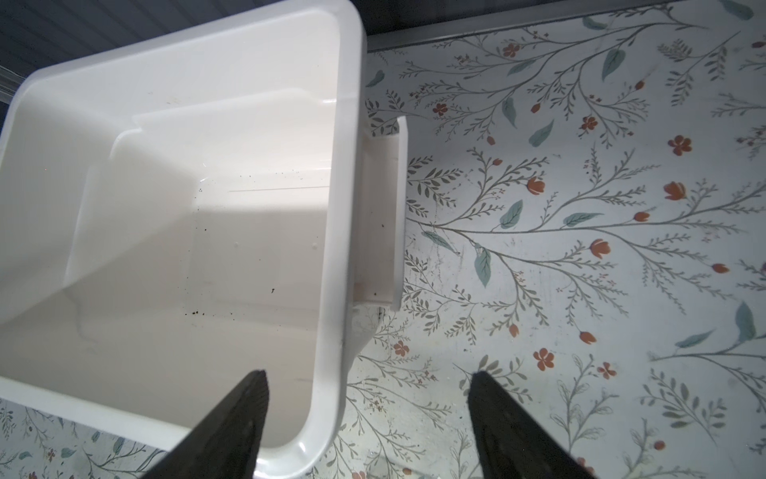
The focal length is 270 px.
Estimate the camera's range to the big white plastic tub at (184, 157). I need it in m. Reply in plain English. From the viewpoint of this photo, the big white plastic tub at (184, 157) is 0.337 metres away.
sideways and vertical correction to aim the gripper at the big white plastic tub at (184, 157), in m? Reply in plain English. Relative to where the gripper currently aims, the big white plastic tub at (184, 157) lies 0.226 metres left and 0.016 metres up.
